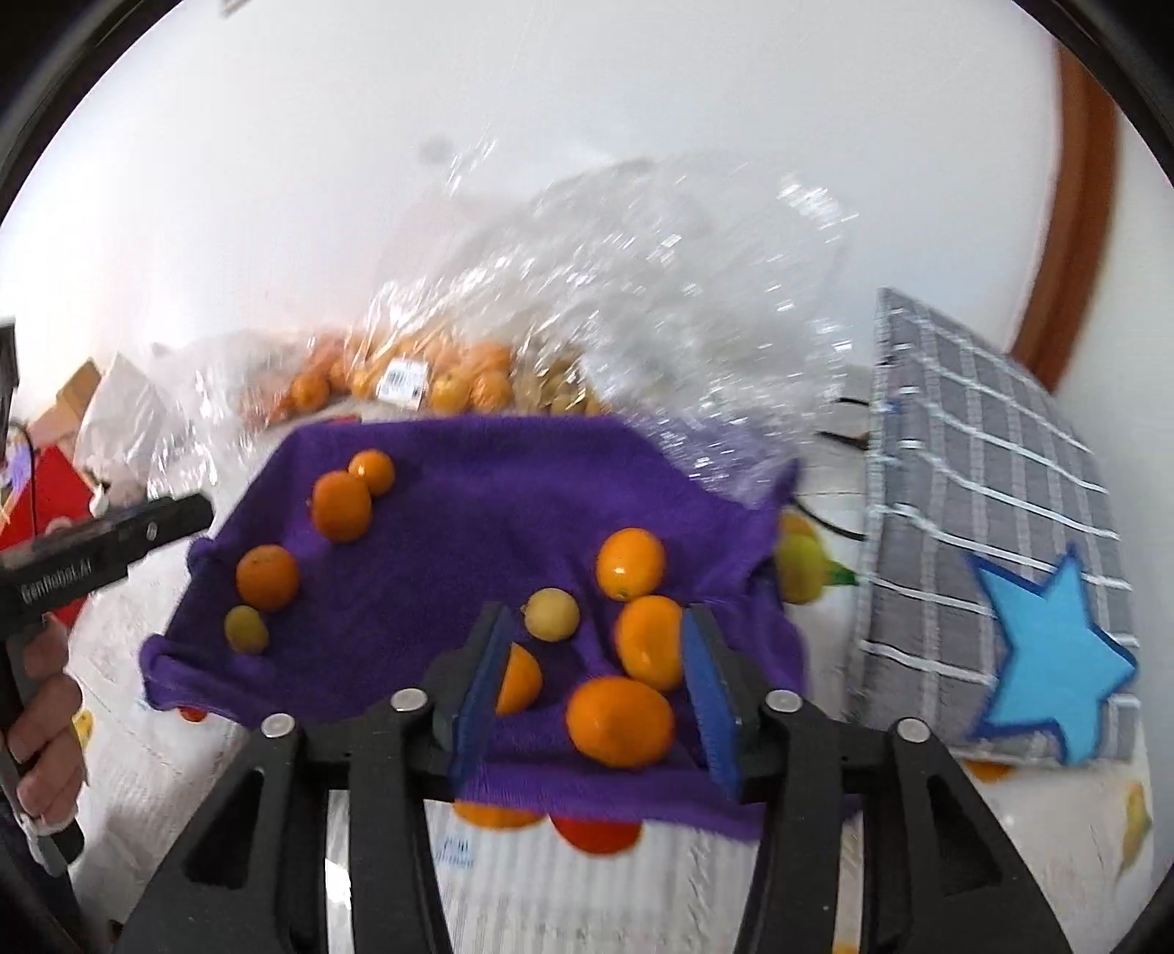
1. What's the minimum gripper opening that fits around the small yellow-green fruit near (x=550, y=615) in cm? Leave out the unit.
2.6
